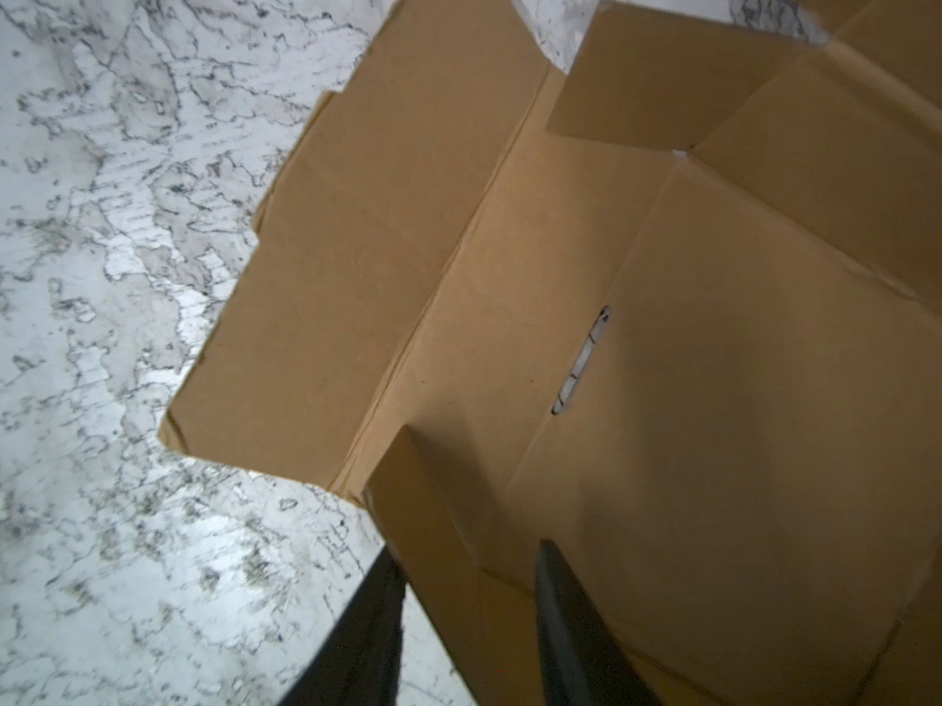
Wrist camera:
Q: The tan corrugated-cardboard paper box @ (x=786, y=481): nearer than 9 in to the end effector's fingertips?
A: yes
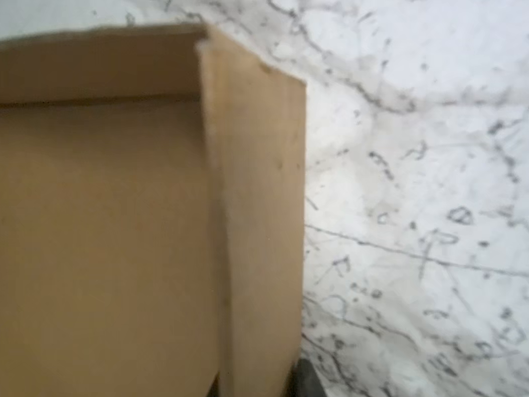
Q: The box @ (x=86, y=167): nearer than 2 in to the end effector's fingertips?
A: no
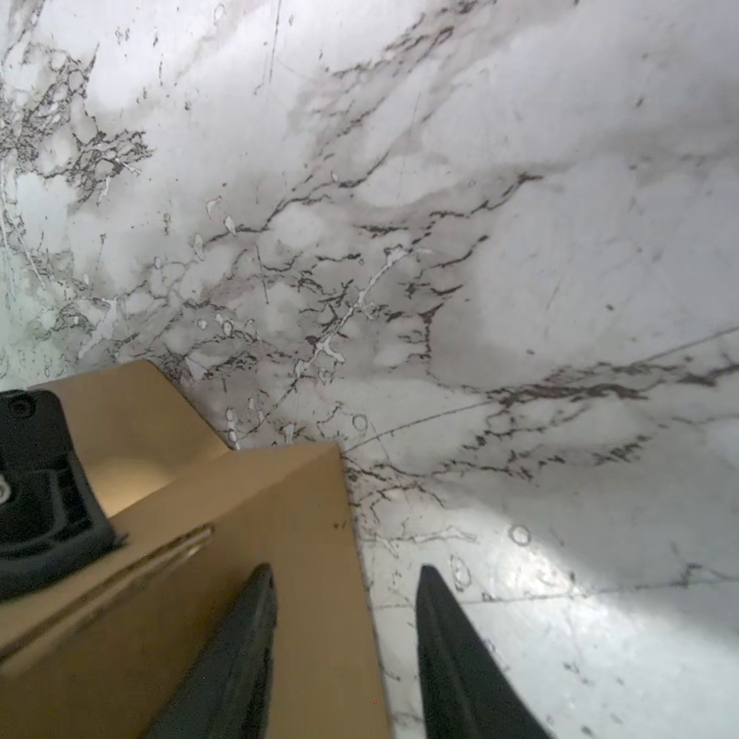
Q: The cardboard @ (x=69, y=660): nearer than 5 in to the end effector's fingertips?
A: yes
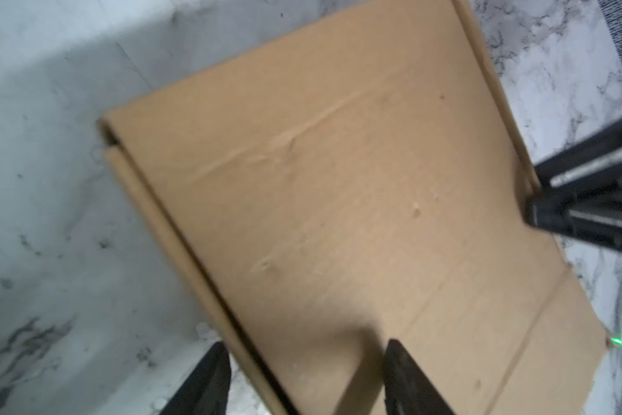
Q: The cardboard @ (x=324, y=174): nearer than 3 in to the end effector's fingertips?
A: yes
